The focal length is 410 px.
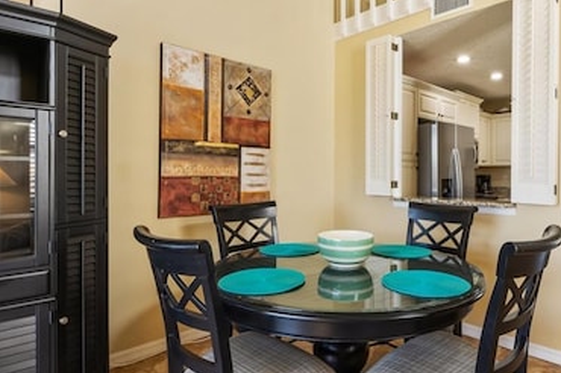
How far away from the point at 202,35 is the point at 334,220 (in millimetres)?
2003

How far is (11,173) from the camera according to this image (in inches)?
78.2

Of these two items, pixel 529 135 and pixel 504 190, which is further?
pixel 504 190

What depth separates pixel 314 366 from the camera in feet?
5.14

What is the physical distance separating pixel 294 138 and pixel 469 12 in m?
1.73

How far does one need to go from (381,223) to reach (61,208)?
8.00 ft

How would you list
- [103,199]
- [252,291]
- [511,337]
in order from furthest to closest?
[511,337] > [103,199] > [252,291]

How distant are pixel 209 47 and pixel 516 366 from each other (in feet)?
8.93

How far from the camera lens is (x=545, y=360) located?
2.47 meters

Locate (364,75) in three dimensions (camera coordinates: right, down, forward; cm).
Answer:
(79, -103, 364)

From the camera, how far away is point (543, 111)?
238 cm

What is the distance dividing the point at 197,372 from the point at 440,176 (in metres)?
3.19

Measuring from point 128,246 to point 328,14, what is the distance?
2670mm

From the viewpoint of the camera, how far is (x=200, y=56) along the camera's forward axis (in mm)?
2991

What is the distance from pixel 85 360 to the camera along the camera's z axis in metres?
2.19

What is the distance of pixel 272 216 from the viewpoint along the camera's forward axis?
9.16 feet

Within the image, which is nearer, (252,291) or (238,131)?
(252,291)

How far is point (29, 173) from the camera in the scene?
199 centimetres

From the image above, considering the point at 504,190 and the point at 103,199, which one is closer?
the point at 103,199

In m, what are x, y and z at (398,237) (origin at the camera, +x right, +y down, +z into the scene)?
(1.03, 0.44, 3.44)

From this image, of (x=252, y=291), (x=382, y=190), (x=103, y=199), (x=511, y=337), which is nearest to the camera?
(x=252, y=291)

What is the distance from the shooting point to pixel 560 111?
91.2 inches

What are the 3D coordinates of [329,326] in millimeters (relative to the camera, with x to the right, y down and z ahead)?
(171, 457, 1340)
